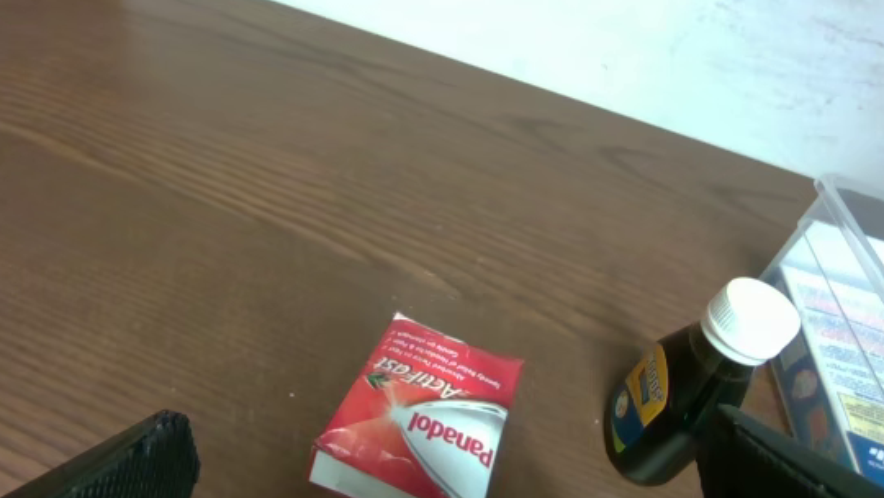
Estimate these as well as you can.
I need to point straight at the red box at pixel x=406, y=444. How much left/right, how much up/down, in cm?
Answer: 1.1 centimeters left / 9.6 centimeters down.
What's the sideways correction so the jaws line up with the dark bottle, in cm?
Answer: 10.8 centimeters right.
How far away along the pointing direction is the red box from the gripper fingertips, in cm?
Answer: Roughly 8.9 centimeters.
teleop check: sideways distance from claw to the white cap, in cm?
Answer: 12.2 centimeters right.
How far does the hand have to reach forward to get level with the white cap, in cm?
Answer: Roughly 9.9 centimeters.
